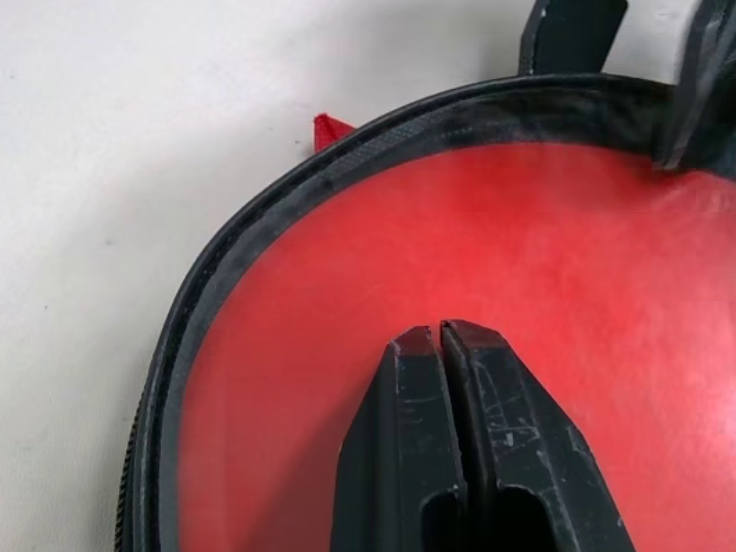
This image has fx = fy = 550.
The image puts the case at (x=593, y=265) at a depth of 118 mm.
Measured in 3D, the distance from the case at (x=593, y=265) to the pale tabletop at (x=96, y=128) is 146 mm.
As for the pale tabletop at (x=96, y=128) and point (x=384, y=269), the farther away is the pale tabletop at (x=96, y=128).
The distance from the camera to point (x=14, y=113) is 173 mm.
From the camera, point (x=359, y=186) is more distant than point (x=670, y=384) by 28 mm.
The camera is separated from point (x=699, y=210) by 123 mm.
